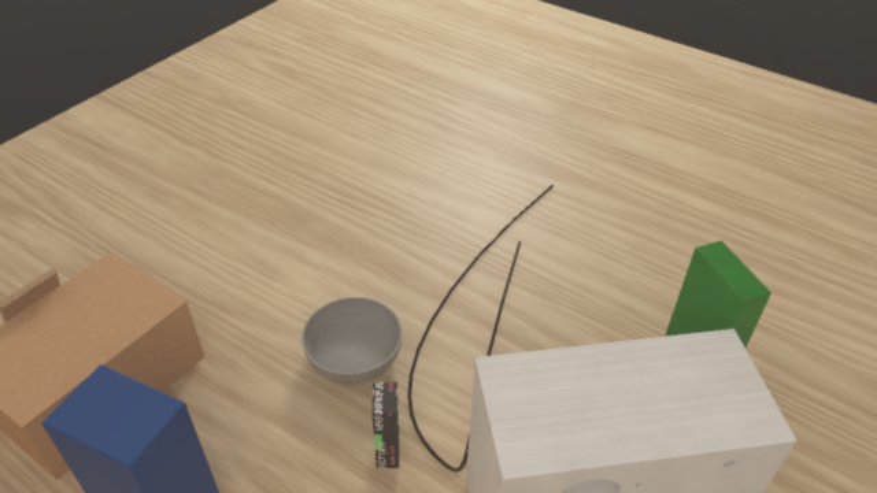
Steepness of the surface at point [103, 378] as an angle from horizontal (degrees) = 0
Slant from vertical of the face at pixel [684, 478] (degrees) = 0
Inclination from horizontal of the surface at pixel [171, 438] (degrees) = 90
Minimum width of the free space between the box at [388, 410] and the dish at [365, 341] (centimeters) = 4.0
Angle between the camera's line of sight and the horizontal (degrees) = 44
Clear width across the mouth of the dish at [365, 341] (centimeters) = 7.5
